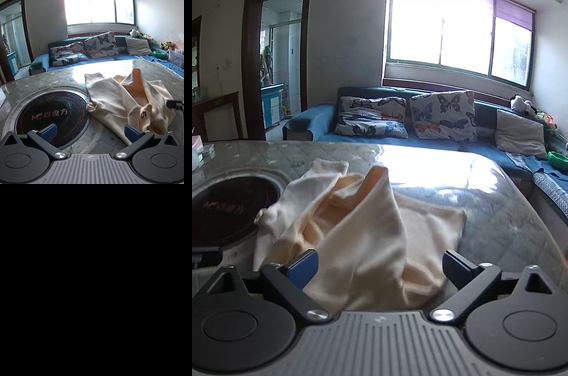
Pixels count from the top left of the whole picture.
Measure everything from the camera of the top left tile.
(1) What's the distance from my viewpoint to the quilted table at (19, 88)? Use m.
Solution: 0.431 m
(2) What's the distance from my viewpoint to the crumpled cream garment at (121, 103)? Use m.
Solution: 0.263 m
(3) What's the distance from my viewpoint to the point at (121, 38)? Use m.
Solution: 1.965 m
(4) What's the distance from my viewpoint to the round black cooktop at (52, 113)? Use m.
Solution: 0.284 m
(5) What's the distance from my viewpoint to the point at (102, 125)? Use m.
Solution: 0.239 m
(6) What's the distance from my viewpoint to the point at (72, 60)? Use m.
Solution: 1.611 m
